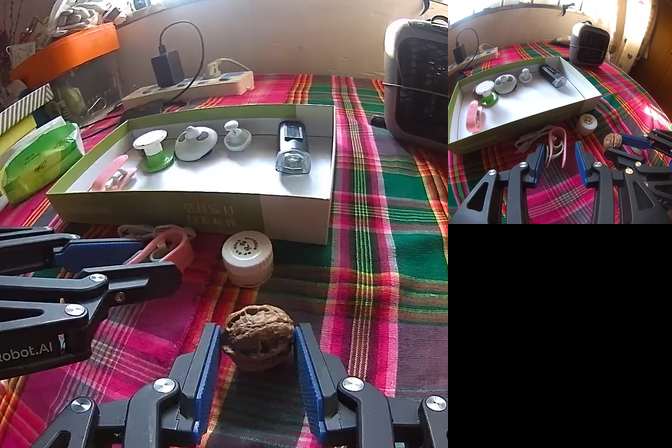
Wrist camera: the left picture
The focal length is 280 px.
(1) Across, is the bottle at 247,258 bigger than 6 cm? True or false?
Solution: False.
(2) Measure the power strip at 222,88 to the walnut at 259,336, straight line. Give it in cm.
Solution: 41.8 cm.
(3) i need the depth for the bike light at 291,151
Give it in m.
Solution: 0.201 m.
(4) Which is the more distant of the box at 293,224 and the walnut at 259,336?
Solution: The box.
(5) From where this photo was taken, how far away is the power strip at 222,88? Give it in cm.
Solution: 38.7 cm.
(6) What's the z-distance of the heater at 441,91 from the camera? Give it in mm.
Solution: 176 mm.
